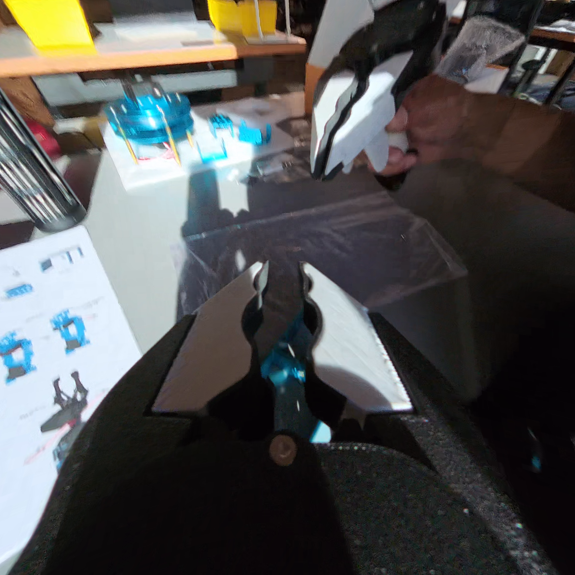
**distance camera the point at (x=416, y=272)
Reply in plain English.**
About 0.281 m from the camera.

**What's the depth of the point at (x=28, y=242) in this frame? Reply in plain English.**
0.295 m, roughly.

**which one is more distant the point at (x=35, y=327) or the point at (x=141, y=147)
Reply in plain English.**
The point at (x=141, y=147) is the farther one.

